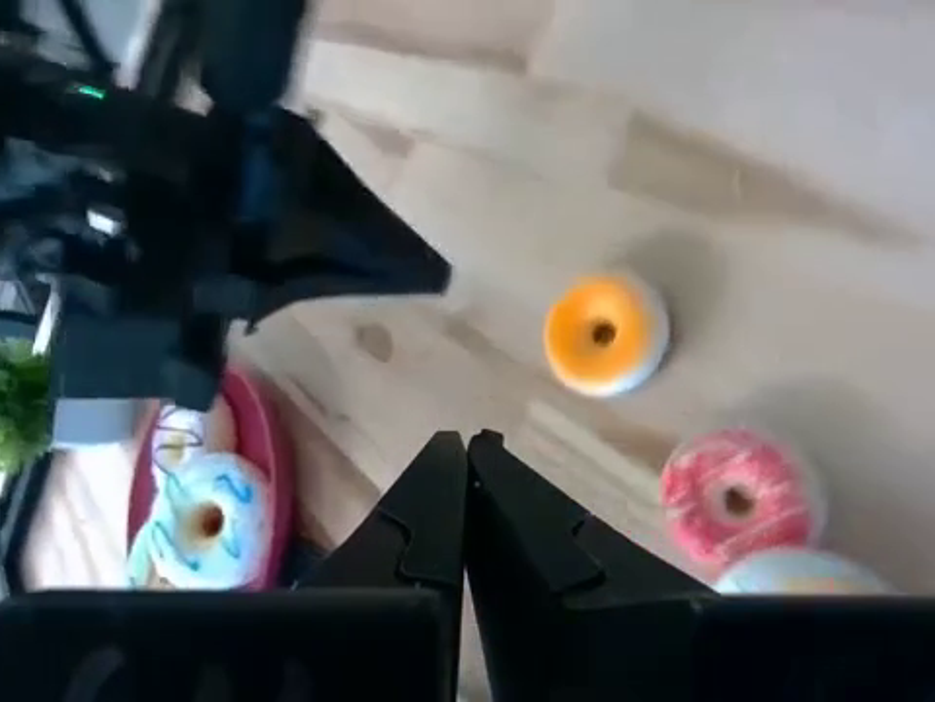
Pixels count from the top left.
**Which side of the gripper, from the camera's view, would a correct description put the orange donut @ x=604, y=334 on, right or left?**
right

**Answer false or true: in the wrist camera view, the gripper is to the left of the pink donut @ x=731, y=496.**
true

